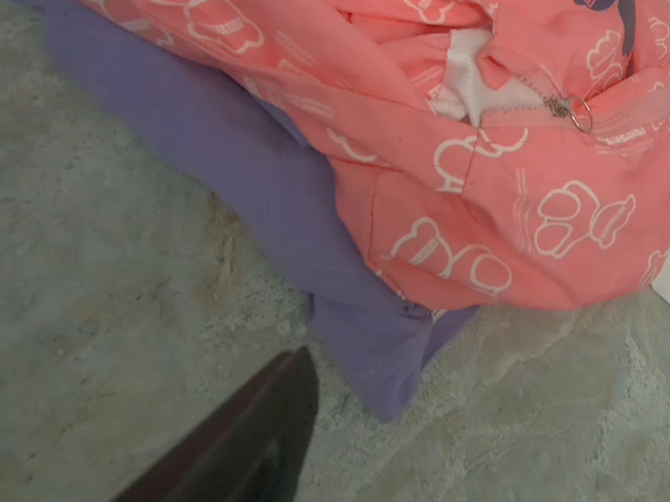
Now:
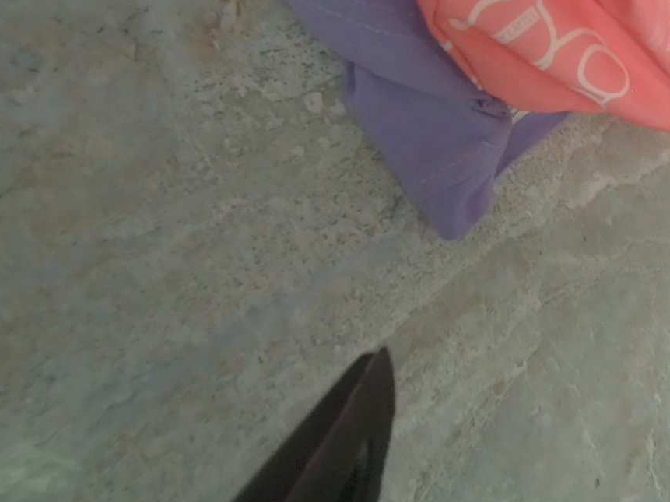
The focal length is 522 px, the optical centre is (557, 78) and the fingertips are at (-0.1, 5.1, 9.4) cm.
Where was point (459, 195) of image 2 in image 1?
[392, 385]
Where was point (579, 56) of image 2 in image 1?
[470, 264]
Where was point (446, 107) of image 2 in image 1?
[381, 317]
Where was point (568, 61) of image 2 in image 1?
[463, 269]
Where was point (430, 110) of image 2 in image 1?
[369, 320]
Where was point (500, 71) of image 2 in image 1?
[417, 284]
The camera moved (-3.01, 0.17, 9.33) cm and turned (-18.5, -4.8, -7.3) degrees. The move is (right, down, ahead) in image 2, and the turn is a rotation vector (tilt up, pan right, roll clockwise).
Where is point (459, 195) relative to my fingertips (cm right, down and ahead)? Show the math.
Match in image 1: (392, 385)
Lens distortion: small, but non-square pixels can throw off triangulation
Estimated depth: about 16.9 cm
Right of the camera: about -3.2 cm
Down from the camera: about 3.5 cm
From the fingertips = (right, down, depth) - fingertips = (-3.2, 3.5, 16.9) - (-0.1, 5.1, 9.4) = (-3.1, -1.6, 7.5) cm
Between the fingers? no
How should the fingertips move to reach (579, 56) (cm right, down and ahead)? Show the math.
Match in image 1: (470, 264)
Lens distortion: small
With the camera's turn undone = (470, 264) rotated by (18.5, 4.8, 7.3) degrees = (507, 79)
Shift in x = 507 - 579 = -72 px
Pixels from centre = 507 - 557 = -50 px
Depth = (focal length * move right - pixels from centre * move ahead) / shift = (522 * (-3.01) - (-50) * 9.33) / (-72) = (-1571.22 - (-466.5)) / (-72) = -1104.72 / (-72) = 15.3 cm
Right of the camera = (x - centre x) * depth / focal length = (579 - 557) * 15.3 / 522 = 0.6 cm
Down from the camera = (y - centre y) * depth / focal length = (56 - 78) * 15.3 / 522 = -0.6 cm
From the fingertips = (right, down, depth) - fingertips = (0.6, -0.6, 15.3) - (-0.1, 5.1, 9.4) = (0.7, -5.7, 5.9) cm
Between the fingers? no
